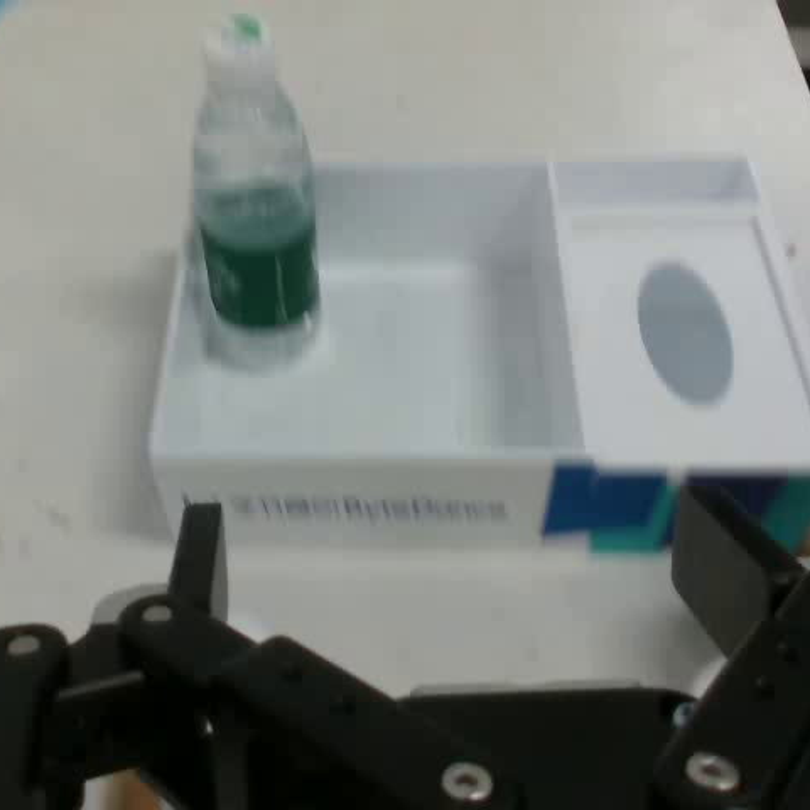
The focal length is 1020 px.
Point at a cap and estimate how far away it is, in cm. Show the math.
Position in the image: (238, 58)
Edges: (205, 48), (270, 48)
Span in the image = 270 - 205 = 65 px
True span ~ 2.8 cm
Depth = focal length * true span / span in the image = 1020 * 2.8 / 65 = 43.9 cm
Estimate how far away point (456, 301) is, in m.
0.60
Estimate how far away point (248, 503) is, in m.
0.48
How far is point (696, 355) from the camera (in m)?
0.50
